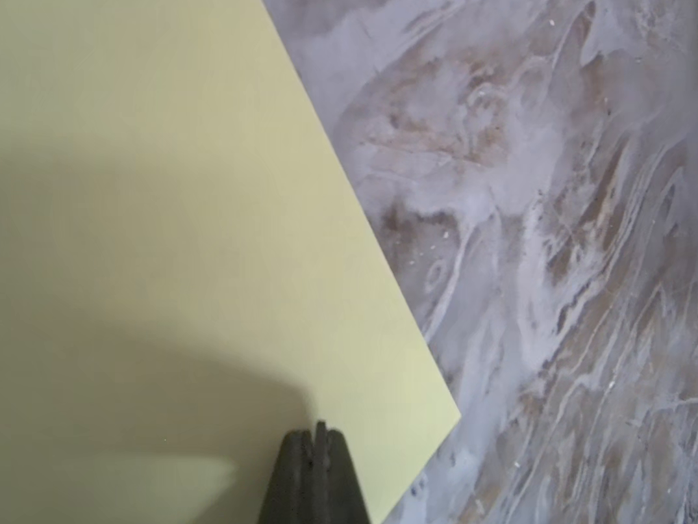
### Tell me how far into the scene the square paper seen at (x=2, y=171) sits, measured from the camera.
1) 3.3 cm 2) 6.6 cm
2

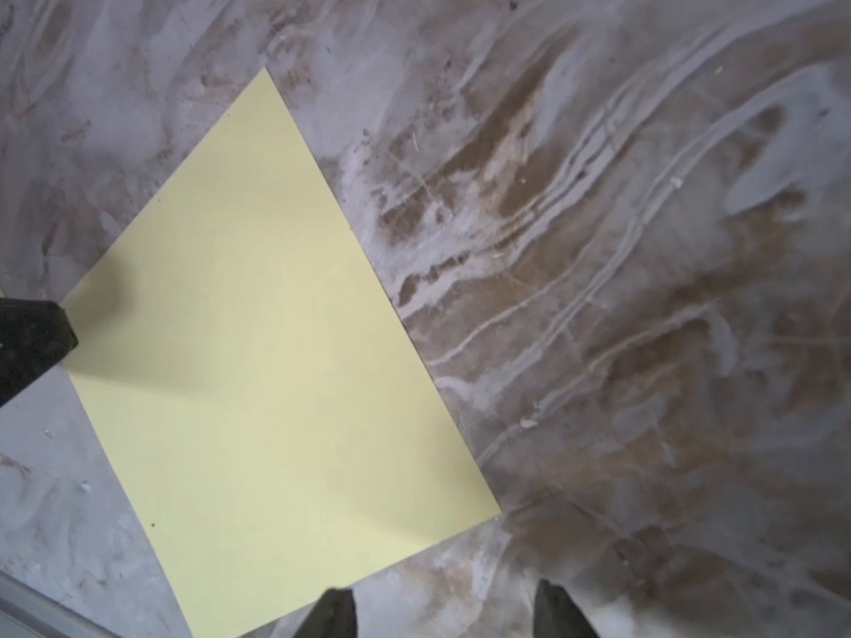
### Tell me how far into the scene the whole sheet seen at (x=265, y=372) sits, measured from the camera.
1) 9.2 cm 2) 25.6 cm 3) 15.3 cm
3

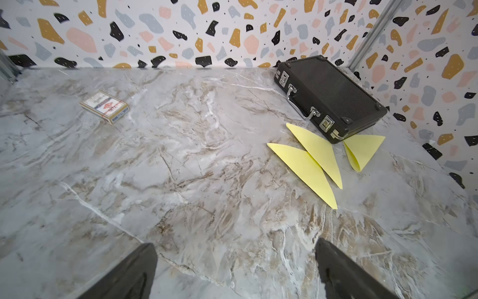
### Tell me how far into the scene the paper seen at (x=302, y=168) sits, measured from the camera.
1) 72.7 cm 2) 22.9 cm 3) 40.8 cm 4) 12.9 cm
3

